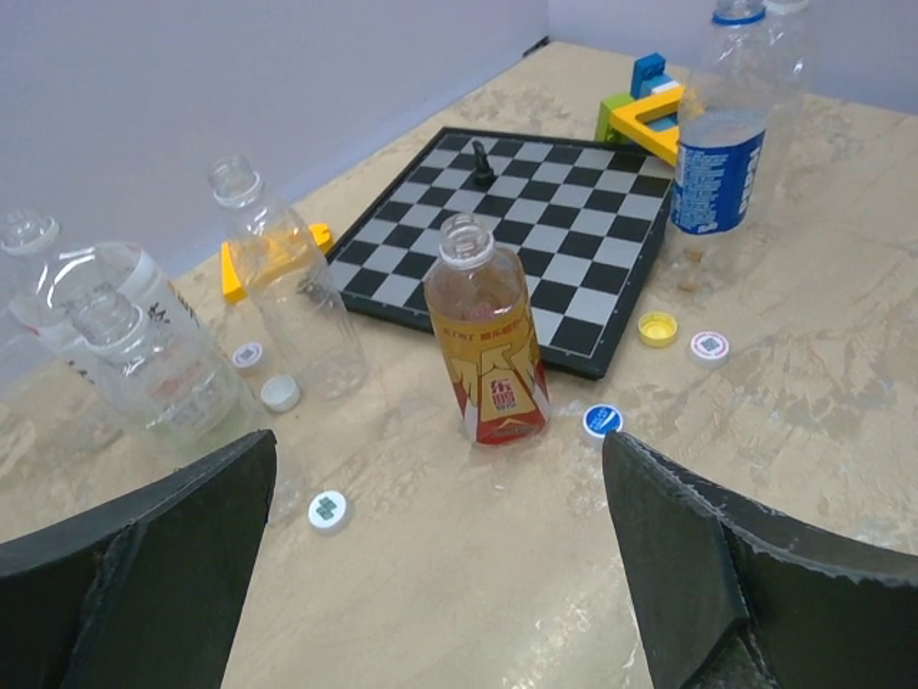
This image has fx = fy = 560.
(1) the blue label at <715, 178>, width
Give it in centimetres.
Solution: I'd say 5.7 cm.
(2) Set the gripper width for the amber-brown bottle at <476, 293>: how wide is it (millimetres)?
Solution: Around 59 mm, I'd say.
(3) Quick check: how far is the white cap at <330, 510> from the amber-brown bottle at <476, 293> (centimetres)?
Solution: approx 20.0 cm
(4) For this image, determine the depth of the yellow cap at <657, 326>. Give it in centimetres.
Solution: The camera is 46.9 cm from the yellow cap at <657, 326>.
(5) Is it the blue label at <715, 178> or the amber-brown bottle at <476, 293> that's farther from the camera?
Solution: The blue label is the more distant one.
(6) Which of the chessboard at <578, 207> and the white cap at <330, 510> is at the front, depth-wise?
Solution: That would be the white cap.
